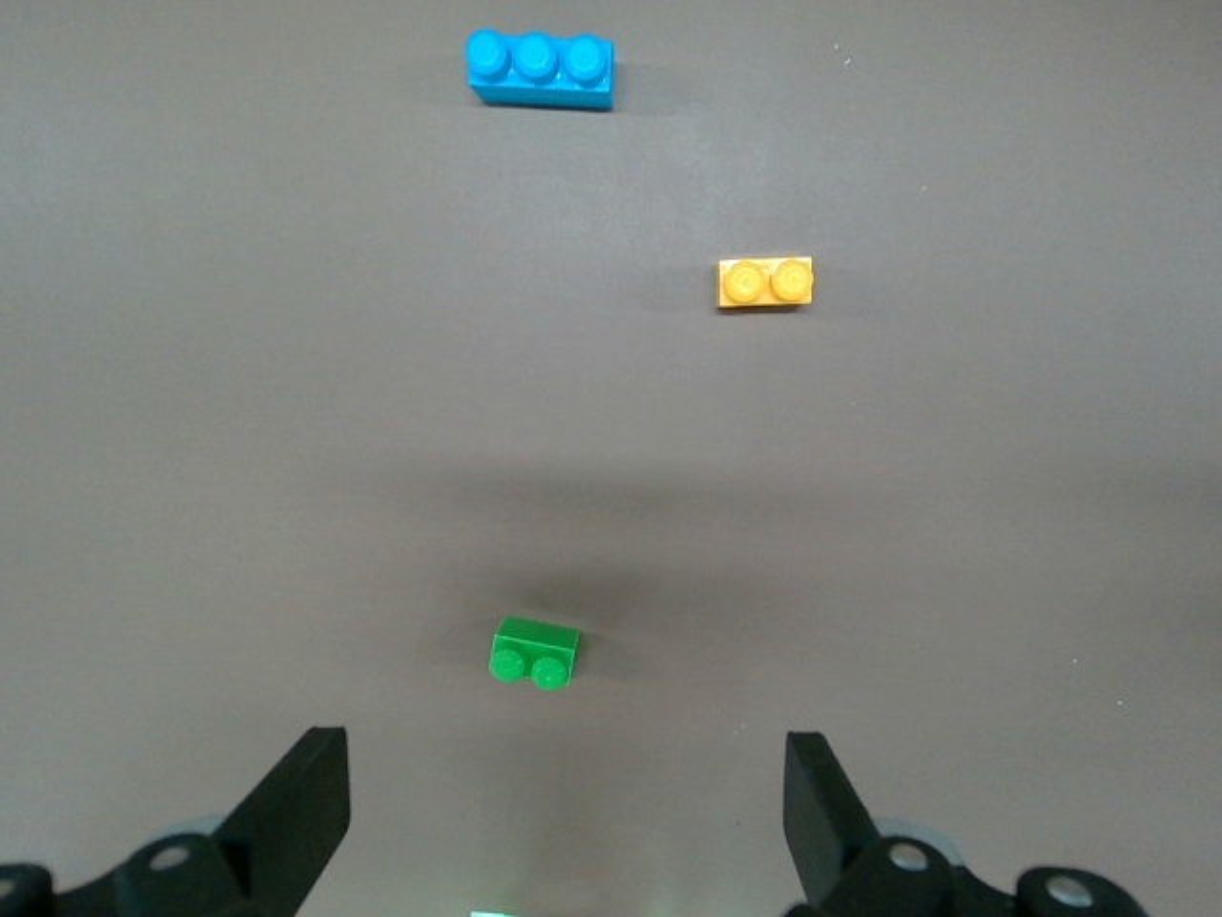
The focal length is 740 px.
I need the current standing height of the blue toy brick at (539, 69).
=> 5.1 cm
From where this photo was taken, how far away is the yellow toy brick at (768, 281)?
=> 49.2 cm
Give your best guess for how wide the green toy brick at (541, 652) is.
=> 4.1 cm
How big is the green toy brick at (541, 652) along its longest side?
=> 6.2 cm
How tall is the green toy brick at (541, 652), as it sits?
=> 4.8 cm
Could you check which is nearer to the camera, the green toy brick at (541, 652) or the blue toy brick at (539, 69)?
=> the blue toy brick
